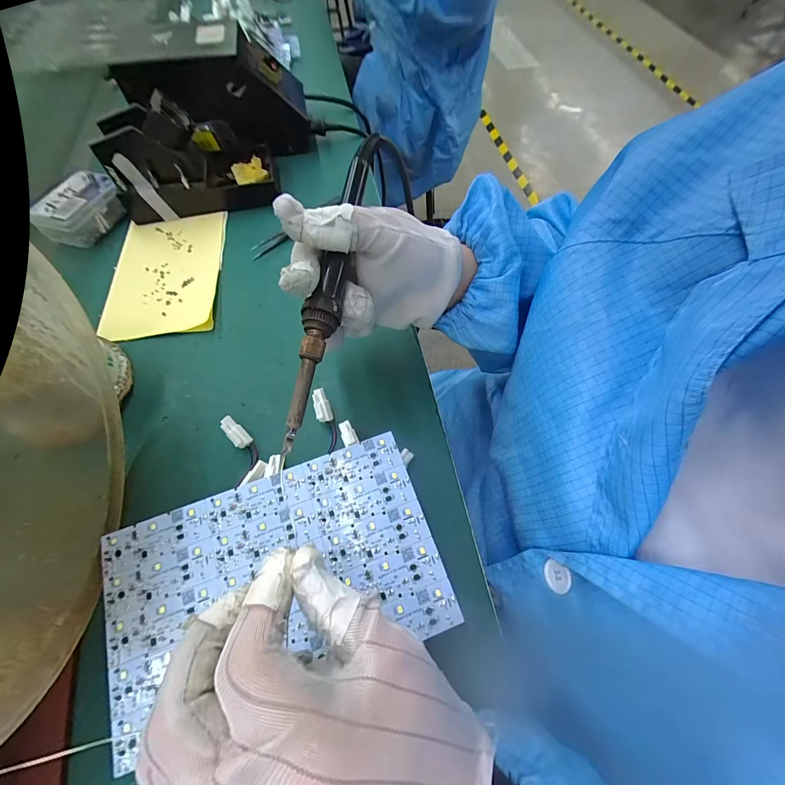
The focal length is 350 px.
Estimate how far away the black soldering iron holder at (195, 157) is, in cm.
38.1
